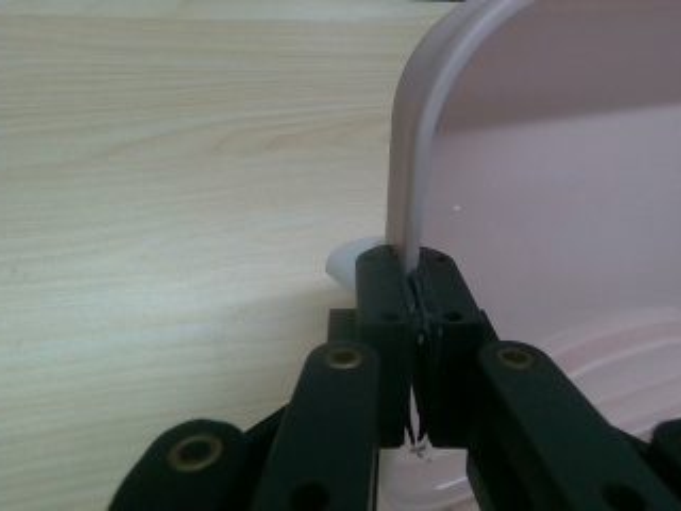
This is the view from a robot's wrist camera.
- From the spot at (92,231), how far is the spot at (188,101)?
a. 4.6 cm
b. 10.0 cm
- b. 10.0 cm
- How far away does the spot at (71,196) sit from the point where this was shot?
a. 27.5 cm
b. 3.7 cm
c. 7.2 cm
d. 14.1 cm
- a. 27.5 cm
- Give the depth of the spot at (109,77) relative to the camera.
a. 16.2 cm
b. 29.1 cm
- b. 29.1 cm
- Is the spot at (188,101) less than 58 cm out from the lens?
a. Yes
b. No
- a. Yes
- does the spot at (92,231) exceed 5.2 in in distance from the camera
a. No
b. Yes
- b. Yes
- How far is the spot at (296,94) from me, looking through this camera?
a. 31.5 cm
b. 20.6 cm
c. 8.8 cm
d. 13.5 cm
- a. 31.5 cm
